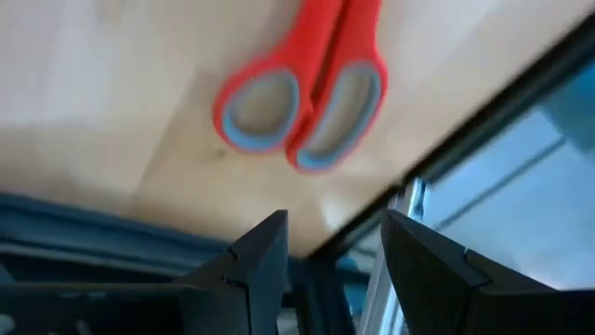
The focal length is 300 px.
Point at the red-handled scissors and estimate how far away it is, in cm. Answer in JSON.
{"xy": [337, 20], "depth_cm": 12.1}
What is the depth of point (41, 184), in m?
0.157
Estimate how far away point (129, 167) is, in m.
0.160
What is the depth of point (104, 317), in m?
0.037
